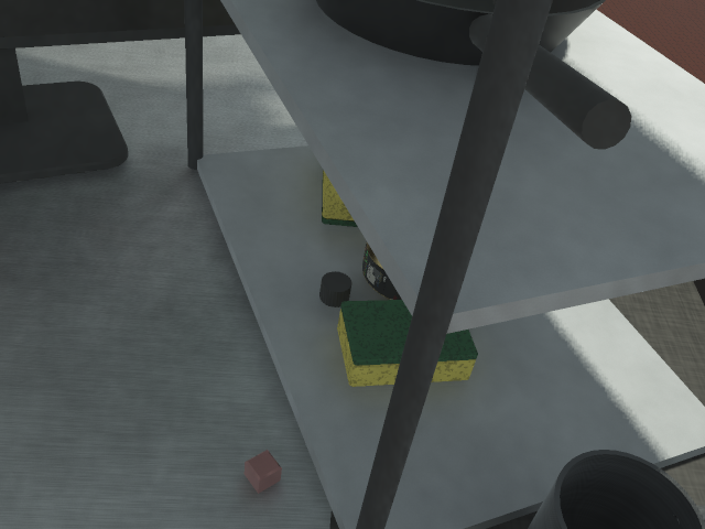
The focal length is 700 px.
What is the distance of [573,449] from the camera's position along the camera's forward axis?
50.4cm

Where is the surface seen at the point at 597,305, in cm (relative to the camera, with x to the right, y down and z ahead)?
(22.1, 3.7, 62.7)

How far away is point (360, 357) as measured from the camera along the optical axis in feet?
1.648

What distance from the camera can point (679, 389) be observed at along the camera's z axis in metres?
0.562

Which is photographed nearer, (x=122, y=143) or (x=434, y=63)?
(x=434, y=63)

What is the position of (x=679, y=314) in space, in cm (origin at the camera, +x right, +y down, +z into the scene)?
(30.7, 4.7, 65.1)

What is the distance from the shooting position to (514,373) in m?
0.552

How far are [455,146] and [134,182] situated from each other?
40.7cm

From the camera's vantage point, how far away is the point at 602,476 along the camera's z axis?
40.7 cm

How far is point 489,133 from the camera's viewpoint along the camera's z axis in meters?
0.219

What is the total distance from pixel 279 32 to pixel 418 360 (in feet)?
0.906

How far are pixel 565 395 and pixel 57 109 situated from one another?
23.08 inches

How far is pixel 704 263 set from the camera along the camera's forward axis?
0.339 m

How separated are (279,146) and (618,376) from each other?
1.404 feet

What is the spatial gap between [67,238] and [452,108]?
14.67 inches

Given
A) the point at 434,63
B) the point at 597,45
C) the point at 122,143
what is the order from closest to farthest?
the point at 434,63 < the point at 597,45 < the point at 122,143

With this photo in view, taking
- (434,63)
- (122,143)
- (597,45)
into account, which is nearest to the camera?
(434,63)

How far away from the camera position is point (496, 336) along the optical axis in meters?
0.580

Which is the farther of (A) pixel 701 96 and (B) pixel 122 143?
(B) pixel 122 143

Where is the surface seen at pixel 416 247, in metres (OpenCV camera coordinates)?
(0.029, -0.008, 0.317)

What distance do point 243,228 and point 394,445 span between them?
13.99 inches

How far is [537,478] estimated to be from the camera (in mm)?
481
